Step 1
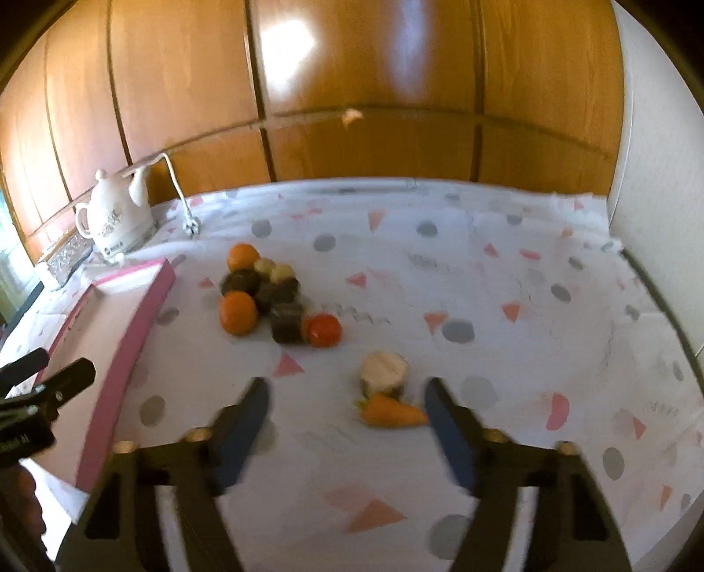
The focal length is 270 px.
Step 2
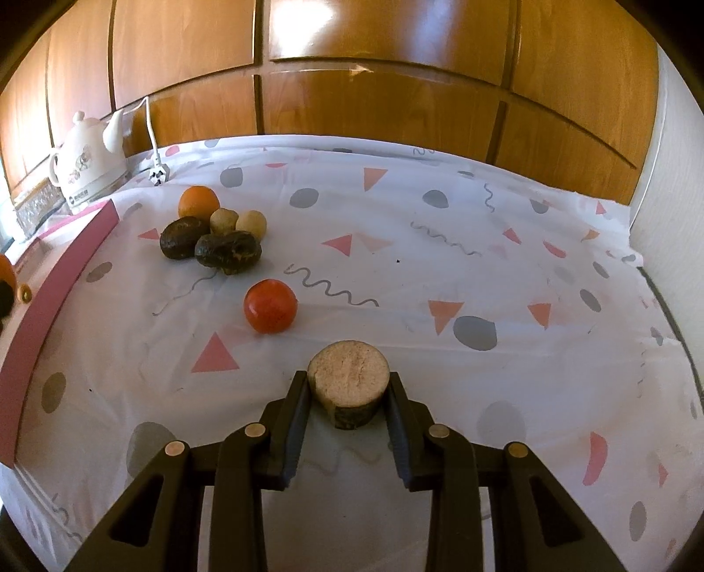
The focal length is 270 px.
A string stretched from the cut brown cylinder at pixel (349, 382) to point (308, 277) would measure 3.7 inches.
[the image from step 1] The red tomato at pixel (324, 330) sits 8.4 inches from the camera.
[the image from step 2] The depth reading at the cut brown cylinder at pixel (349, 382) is 4.0 inches.
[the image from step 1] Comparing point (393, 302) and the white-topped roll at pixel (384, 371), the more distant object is point (393, 302).
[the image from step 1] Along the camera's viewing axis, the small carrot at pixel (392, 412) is 6.3 inches out.
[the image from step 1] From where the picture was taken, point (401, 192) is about 17.0 inches away.
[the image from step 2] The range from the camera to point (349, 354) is 4.3 inches.
